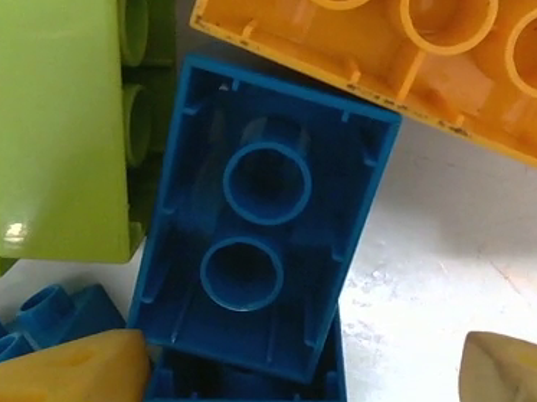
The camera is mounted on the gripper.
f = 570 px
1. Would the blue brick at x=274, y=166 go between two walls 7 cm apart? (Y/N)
Y
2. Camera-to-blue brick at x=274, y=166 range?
9.3 cm
